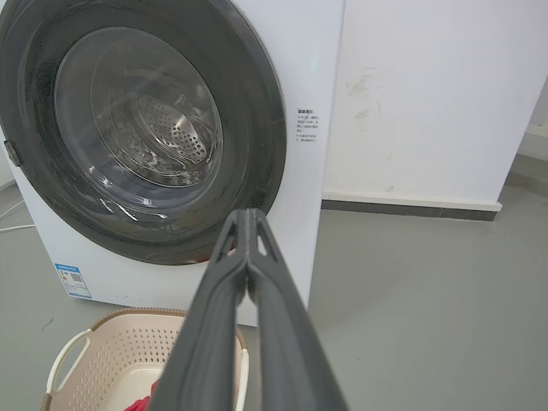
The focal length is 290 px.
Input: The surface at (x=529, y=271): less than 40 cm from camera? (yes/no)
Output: no
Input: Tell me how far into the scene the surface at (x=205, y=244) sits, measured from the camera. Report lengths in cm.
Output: 50.1 cm
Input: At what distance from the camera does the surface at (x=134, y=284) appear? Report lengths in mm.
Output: 652 mm
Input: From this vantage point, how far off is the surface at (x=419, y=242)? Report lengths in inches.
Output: 40.5 in
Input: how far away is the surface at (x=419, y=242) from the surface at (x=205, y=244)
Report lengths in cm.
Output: 80.0 cm
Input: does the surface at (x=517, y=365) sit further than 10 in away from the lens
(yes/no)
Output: yes
